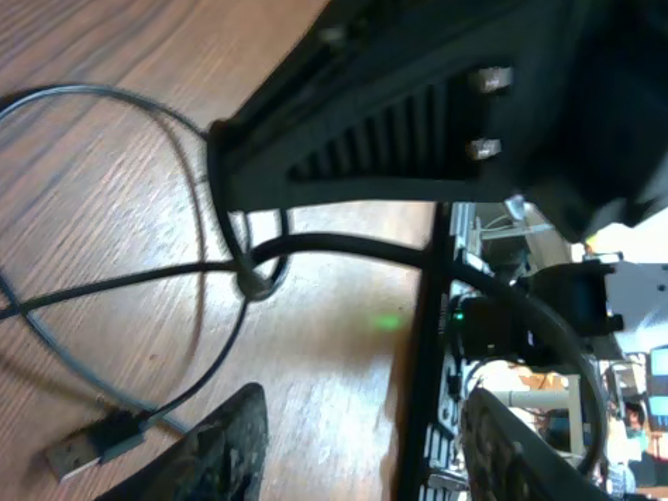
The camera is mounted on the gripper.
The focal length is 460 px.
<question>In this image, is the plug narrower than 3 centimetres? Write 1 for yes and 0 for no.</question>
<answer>1</answer>
